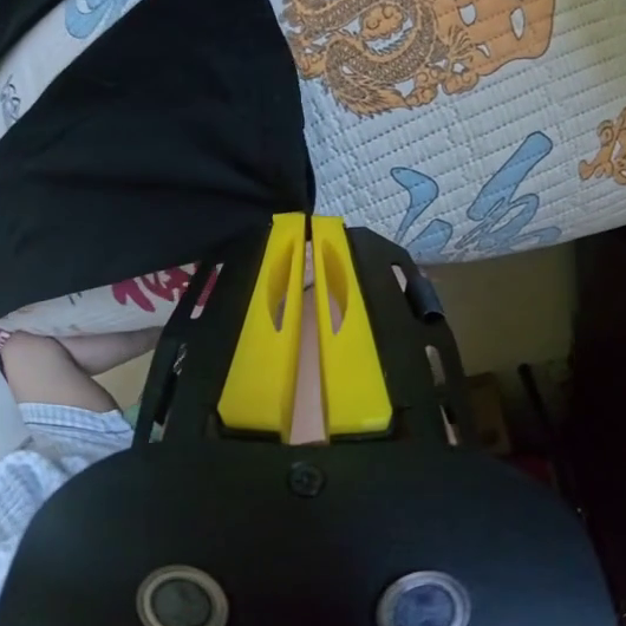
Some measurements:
Q: How far away from the viewer does the point at (x=87, y=18) sit? Reply in plain English.
A: Depth: 7.0 in.
Q: How far away from the viewer does the point at (x=103, y=441) sit? Reply in plain English.
A: Depth: 20.7 in.
Q: How far away from the viewer does the point at (x=569, y=360) sit? Reply in plain English.
A: Depth: 29.6 in.
